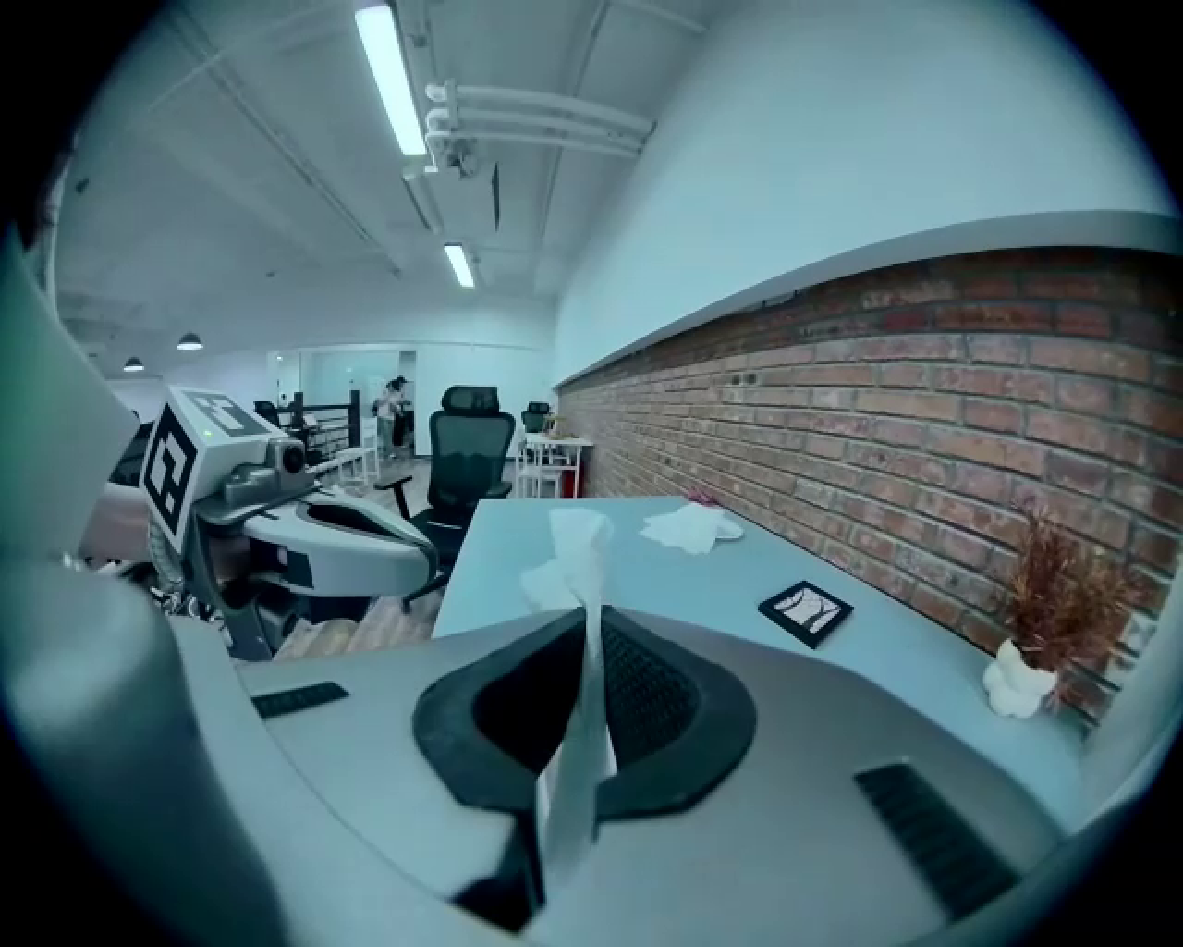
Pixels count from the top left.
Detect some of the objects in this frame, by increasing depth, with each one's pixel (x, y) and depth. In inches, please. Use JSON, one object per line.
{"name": "black office chair", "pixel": [470, 435], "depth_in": 59.1}
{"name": "black office chair", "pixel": [535, 415], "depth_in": 154.0}

